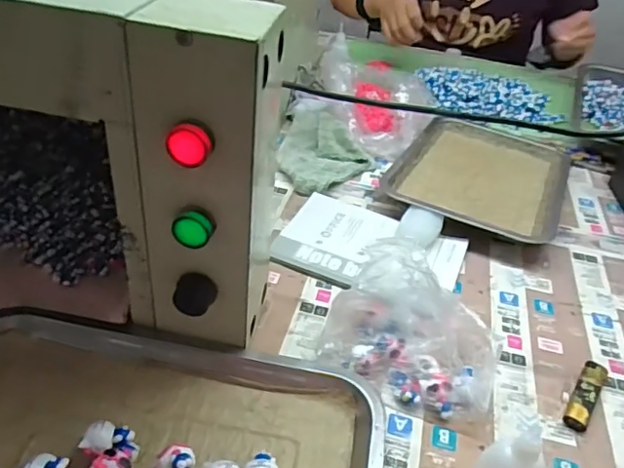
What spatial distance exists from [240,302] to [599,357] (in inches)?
13.69

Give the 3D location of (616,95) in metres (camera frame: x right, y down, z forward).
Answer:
(0.524, -0.239, 0.951)

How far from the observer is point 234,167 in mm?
362

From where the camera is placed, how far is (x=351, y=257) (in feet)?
1.950

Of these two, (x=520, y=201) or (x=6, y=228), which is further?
(x=520, y=201)

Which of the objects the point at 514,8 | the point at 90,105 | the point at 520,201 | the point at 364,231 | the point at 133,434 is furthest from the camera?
the point at 514,8

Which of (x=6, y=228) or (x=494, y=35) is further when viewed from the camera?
(x=494, y=35)

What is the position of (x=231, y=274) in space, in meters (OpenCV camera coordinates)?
(-0.061, 0.030, 0.417)

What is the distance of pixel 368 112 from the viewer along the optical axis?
2.840ft

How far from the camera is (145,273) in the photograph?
43.8cm

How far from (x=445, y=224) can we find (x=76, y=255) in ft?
1.308

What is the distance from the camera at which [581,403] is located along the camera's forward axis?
1.536ft

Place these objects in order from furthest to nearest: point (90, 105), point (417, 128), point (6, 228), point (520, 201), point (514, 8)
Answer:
1. point (514, 8)
2. point (417, 128)
3. point (520, 201)
4. point (6, 228)
5. point (90, 105)

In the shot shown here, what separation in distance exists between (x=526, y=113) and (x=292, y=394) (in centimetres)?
67.3

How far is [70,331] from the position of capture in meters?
0.460

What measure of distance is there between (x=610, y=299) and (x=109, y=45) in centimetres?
54.3

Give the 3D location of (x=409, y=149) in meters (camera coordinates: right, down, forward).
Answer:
(0.133, -0.115, 0.757)

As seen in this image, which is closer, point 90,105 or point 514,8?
point 90,105

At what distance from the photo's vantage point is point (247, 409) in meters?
0.436

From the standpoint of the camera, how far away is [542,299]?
0.581 metres

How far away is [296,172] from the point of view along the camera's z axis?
0.699m

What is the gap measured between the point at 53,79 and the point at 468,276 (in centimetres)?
44.1

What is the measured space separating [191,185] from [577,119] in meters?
0.751
